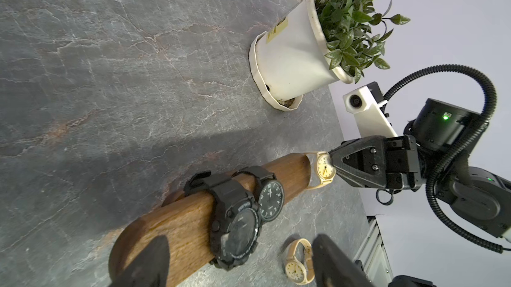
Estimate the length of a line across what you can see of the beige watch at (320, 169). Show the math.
True size ≈ 4.4 cm
Edges: (320, 151), (321, 186)
Apparent size = √((321 − 320)² + (186 − 151)²) = 35 px
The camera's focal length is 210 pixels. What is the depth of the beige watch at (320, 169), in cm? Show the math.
Depth = focal length × true size ÷ apparent size = 210 × 4.4 ÷ 35 = 26.4 cm
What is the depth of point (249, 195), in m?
0.18
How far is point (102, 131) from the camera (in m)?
0.21
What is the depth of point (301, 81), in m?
0.37
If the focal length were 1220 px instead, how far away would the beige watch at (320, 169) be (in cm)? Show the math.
Depth = focal length × true size ÷ apparent size = 1220 × 4.4 ÷ 35 = 153.4 cm
